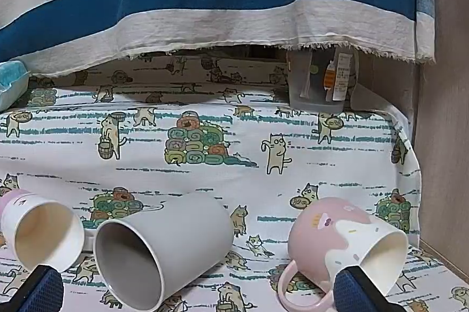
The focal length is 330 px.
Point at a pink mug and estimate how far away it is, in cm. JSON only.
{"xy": [333, 235], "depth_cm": 25.2}
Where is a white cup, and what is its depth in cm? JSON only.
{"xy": [167, 238], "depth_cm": 24.7}
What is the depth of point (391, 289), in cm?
27.6
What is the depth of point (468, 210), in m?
0.28
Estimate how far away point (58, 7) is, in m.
0.37
